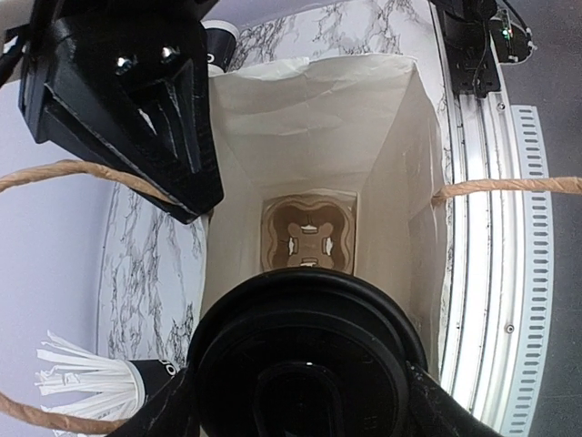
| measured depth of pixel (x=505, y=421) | 25.1 cm |
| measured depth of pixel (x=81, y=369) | 34.4 cm |
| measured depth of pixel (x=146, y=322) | 51.9 cm |
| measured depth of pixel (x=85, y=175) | 60.6 cm |
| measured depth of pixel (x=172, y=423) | 7.3 cm |
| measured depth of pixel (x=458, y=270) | 31.7 cm |
